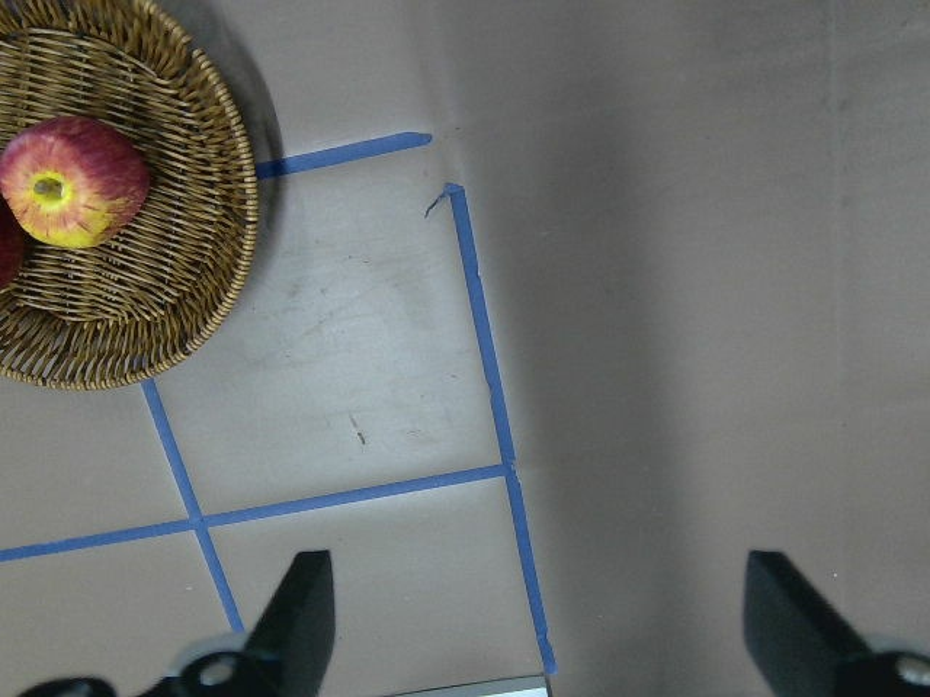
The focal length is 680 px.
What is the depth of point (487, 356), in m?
0.46
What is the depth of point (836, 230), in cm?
43.3
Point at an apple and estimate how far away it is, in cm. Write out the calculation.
Pixel: (73, 174)
Endpoints: (15, 216), (131, 144)
Size in pixels = √((131 − 15)² + (216 − 144)²) = 137 px
Real size ≈ 7.2 cm
Distance = focal length × real size ÷ size in pixels = 680 × 7.2 ÷ 137 = 35.7 cm
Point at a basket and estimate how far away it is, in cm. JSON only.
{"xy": [98, 318], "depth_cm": 44.1}
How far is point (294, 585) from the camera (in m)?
0.12
